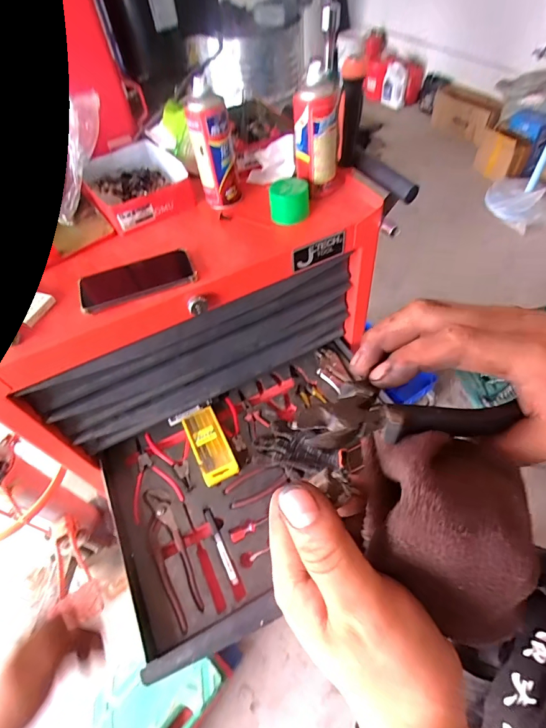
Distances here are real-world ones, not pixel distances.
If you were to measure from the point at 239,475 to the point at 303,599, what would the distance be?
0.566m

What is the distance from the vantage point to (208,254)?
591mm

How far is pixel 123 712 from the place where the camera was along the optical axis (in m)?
0.904

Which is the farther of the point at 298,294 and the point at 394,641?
the point at 298,294

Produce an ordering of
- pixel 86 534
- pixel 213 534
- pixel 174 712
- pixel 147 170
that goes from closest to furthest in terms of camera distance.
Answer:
1. pixel 213 534
2. pixel 147 170
3. pixel 174 712
4. pixel 86 534

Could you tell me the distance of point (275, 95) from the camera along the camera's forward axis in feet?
6.729

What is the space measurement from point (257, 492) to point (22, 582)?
1.111 metres

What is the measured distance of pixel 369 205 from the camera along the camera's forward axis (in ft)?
2.069

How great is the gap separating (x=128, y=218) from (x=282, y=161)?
0.291 meters

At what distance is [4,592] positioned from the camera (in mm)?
1258

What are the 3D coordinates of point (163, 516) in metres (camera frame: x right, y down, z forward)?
(-0.203, 0.283, 0.698)

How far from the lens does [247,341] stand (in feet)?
2.330

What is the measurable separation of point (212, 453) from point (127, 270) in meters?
0.378

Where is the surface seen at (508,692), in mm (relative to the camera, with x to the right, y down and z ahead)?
(157, 218, 250)

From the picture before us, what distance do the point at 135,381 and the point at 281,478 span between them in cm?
32.2

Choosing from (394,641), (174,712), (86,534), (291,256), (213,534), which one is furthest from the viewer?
(86,534)

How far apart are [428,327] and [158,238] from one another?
1.822 ft

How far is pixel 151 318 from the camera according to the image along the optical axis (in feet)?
1.827

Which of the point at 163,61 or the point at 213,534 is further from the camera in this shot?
the point at 163,61

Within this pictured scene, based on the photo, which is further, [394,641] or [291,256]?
[291,256]

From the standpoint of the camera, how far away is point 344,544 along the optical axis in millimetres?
161

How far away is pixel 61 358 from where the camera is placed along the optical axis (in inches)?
21.44

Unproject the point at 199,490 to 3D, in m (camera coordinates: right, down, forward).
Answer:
(-0.138, 0.238, 0.713)
